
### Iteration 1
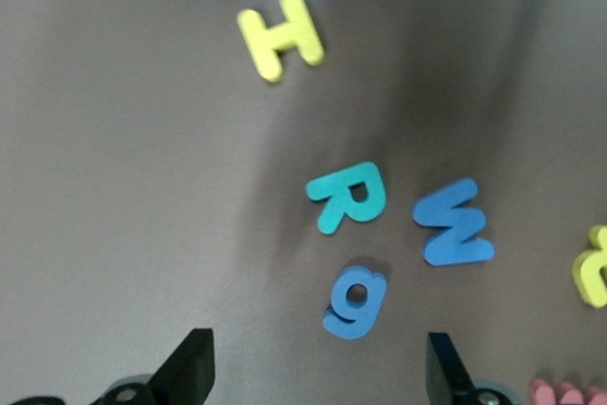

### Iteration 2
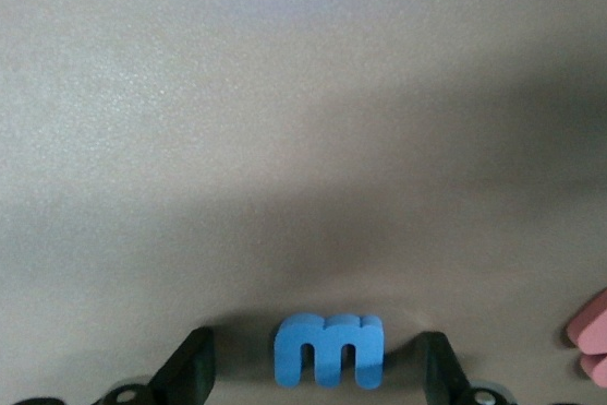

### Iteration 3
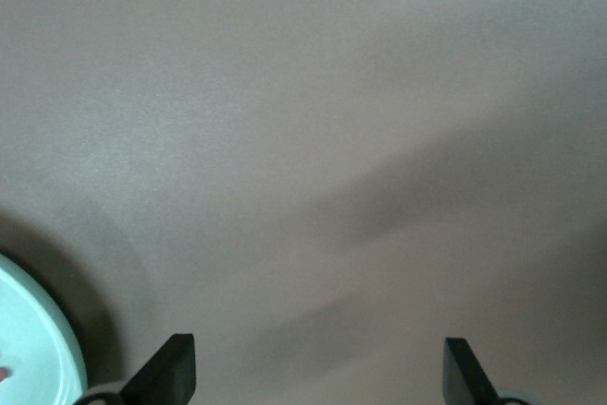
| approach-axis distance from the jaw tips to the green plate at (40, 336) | 8.4 cm |
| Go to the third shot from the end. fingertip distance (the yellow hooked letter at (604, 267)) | 14.0 cm |
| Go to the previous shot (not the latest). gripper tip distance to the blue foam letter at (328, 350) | 2.5 cm |
